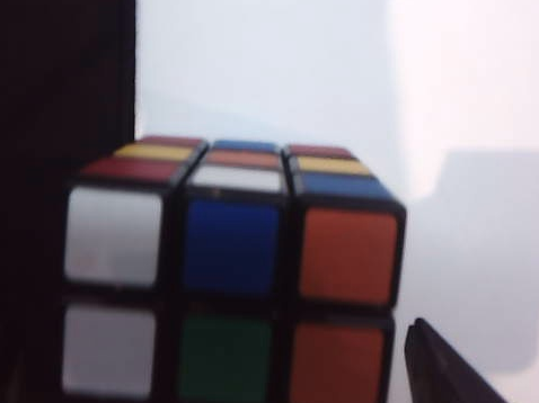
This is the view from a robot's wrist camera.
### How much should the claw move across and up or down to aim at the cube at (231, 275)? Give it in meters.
0.003 m to the right; 0.018 m up

